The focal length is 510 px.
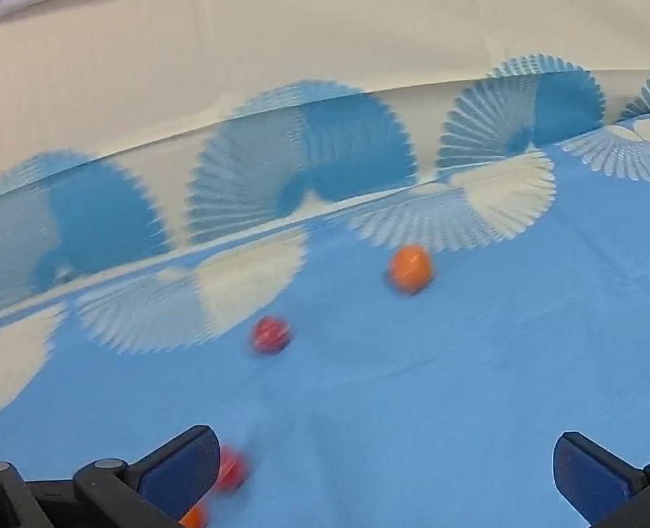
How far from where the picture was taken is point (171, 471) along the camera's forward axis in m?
0.10

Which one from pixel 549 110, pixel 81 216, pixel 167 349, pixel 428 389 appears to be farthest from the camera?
pixel 549 110

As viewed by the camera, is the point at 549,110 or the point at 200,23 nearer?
the point at 200,23

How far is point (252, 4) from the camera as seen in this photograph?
0.51m

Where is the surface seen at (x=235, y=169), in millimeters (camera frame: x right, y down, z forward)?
(-101, -106, 565)

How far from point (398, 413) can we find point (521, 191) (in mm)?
319

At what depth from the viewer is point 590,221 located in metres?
0.49

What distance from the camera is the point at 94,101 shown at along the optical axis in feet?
1.64

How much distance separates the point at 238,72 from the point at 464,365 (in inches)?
15.02

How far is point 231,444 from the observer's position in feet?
1.20

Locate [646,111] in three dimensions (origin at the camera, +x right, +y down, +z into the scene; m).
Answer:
(0.467, -0.241, 0.637)

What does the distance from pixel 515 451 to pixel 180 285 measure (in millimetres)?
383

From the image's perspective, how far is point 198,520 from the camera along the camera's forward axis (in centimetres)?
30.8

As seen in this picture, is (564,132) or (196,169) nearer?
(196,169)

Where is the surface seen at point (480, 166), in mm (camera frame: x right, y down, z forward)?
(191, -125, 620)

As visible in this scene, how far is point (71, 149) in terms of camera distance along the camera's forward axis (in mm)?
510

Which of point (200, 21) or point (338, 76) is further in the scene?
point (338, 76)

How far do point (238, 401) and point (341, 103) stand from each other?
0.34 metres

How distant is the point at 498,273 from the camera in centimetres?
45.6

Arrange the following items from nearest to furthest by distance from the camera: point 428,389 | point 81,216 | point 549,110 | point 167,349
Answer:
point 428,389 → point 167,349 → point 81,216 → point 549,110

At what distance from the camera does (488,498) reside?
28.6cm

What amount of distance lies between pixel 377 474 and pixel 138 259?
384mm

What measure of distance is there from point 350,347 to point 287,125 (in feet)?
0.88
